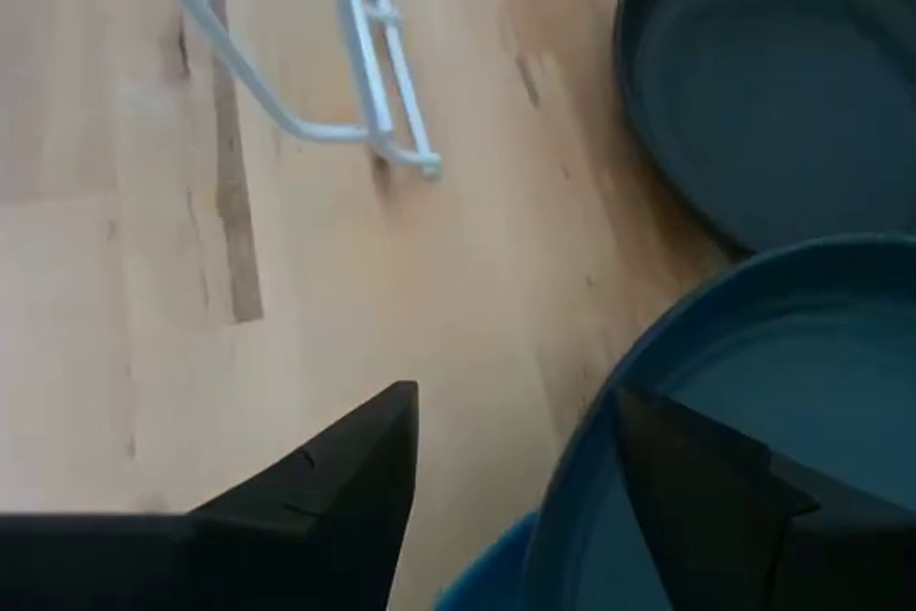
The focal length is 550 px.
distance, fingertips to the blue plate located at x=837, y=348: 0.10 metres
